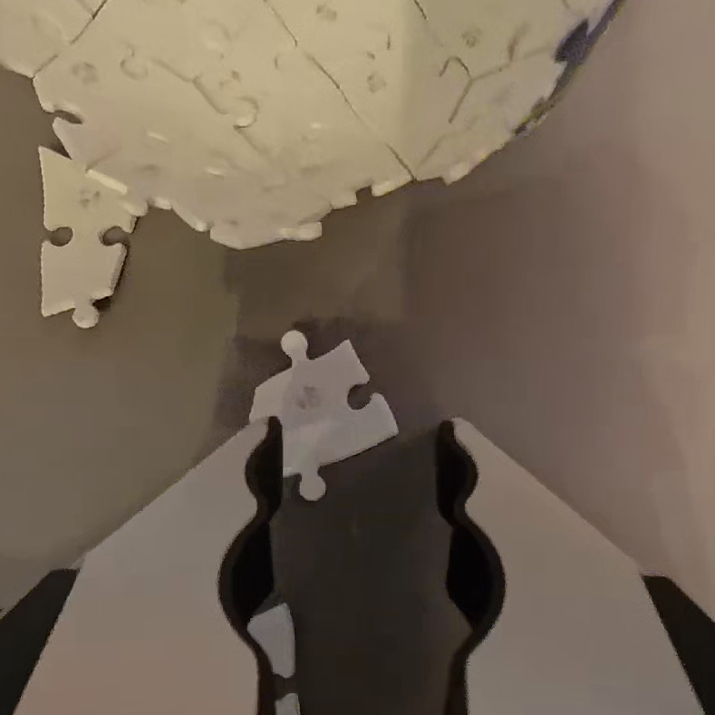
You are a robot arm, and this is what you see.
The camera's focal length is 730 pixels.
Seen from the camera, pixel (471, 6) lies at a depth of 16.4 centimeters.
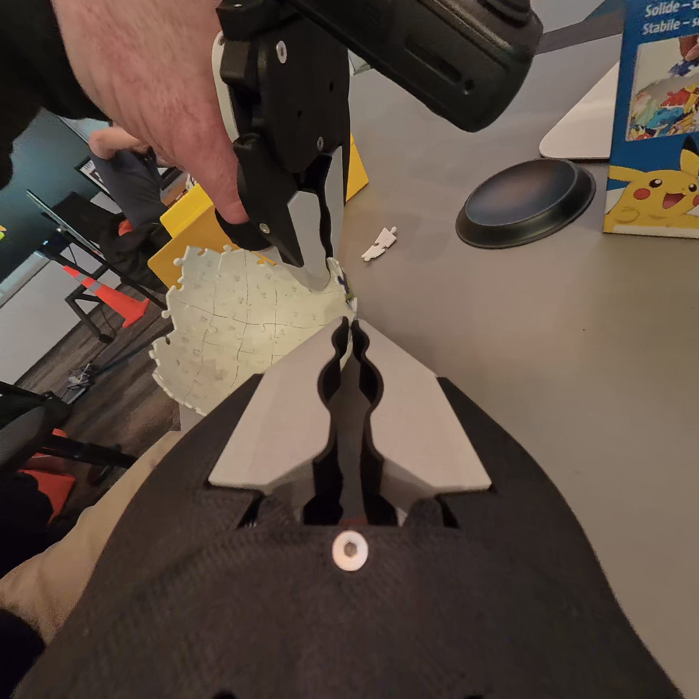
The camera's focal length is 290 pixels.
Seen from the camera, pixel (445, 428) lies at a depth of 7.7 centimeters.
